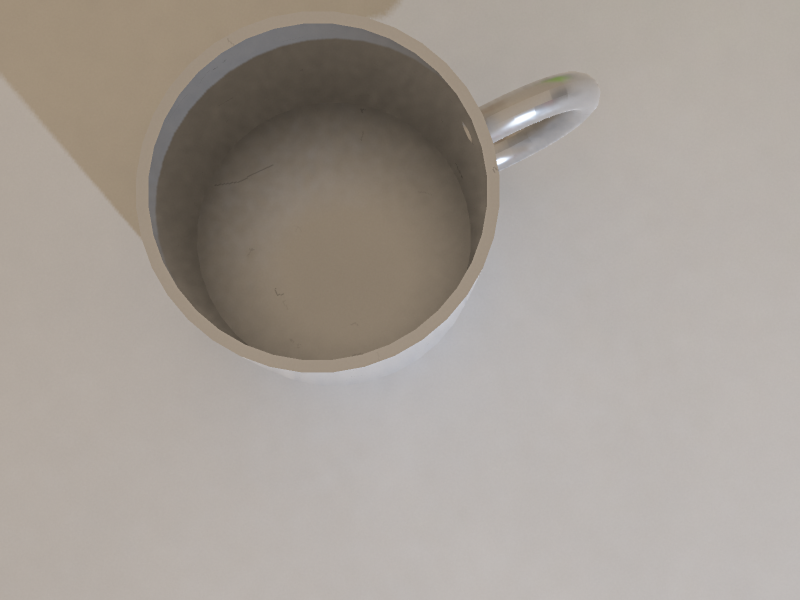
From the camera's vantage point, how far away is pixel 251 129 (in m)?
0.575

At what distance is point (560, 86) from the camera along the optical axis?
1.590ft

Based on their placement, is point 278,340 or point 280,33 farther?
point 278,340

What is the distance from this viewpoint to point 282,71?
519 mm

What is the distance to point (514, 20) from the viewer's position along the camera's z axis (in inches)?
22.94

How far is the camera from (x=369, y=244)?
574mm

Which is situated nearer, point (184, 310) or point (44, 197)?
point (184, 310)

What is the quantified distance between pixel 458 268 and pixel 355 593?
3.99 inches

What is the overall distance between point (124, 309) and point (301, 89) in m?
0.088

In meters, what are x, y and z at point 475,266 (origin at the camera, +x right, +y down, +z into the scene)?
(0.018, -0.008, 0.462)

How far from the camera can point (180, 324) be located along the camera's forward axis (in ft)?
1.891

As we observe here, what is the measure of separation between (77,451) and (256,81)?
0.132 m

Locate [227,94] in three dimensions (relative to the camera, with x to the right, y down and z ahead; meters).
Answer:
(-0.046, -0.055, 0.510)

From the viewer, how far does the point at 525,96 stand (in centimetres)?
48.1

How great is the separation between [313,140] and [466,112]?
0.385ft

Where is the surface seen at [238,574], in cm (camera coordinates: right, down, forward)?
(-4.8, 8.2, 57.1)

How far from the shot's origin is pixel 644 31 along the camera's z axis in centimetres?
58.2

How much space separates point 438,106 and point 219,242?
0.323ft

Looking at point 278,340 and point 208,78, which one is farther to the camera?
point 278,340

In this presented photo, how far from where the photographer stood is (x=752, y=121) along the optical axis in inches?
22.85
